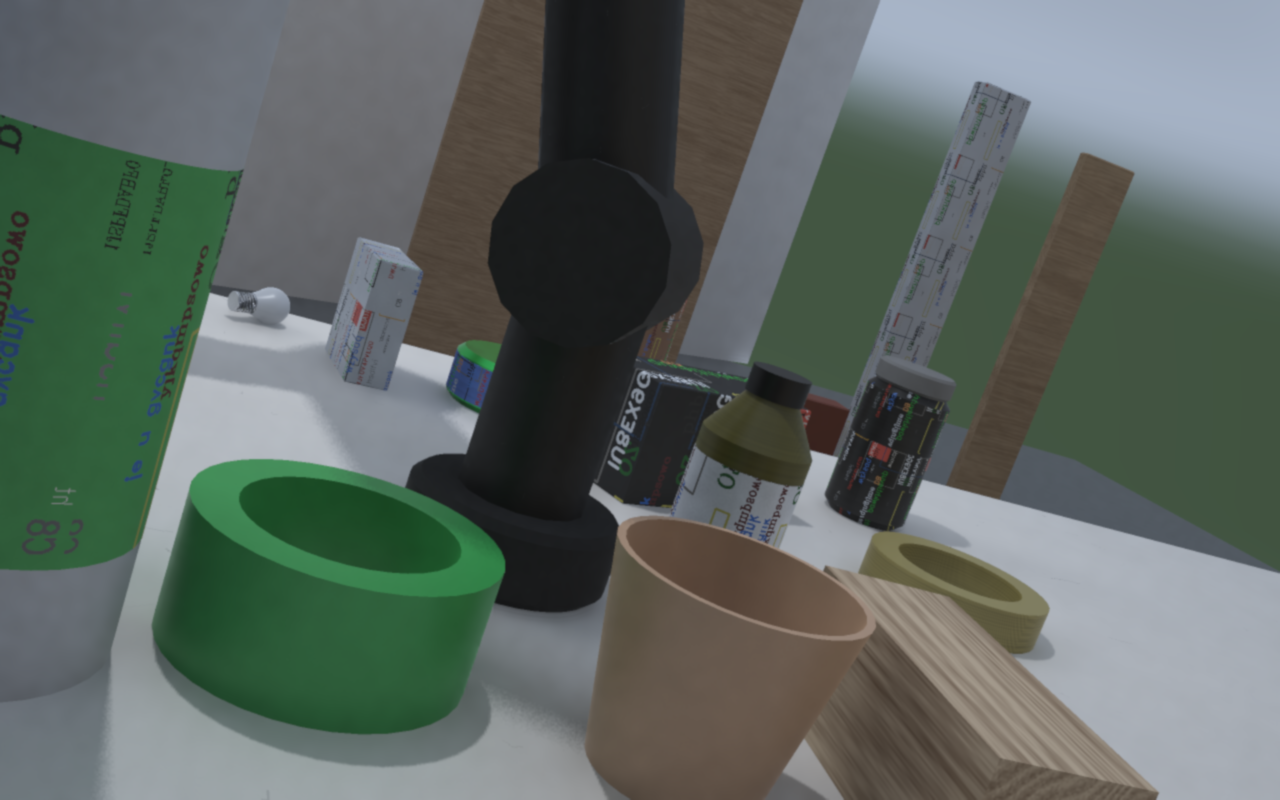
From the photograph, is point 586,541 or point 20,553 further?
point 586,541

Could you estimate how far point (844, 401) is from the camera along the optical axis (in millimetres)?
5813

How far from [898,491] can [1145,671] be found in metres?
0.196

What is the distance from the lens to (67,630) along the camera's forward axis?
354 mm

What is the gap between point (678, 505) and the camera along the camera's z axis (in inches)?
24.29

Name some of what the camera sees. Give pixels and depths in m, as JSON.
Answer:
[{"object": "block", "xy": [954, 715], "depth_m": 0.413}]

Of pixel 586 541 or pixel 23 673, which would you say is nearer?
pixel 23 673

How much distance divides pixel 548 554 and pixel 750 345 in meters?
5.408

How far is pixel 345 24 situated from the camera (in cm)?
374.2

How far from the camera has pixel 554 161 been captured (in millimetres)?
520

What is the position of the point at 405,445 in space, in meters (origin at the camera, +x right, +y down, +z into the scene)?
(-0.130, 0.025, 0.702)

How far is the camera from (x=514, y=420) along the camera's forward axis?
0.533m

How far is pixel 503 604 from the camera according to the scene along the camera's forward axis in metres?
0.529

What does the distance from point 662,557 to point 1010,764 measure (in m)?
0.137

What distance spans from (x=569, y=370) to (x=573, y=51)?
12.9 centimetres

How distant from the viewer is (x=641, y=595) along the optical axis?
0.397m

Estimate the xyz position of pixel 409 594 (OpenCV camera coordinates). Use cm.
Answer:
(-7.0, 5.9, 38.6)

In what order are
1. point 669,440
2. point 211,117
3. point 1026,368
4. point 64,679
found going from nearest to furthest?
point 211,117 < point 64,679 < point 669,440 < point 1026,368
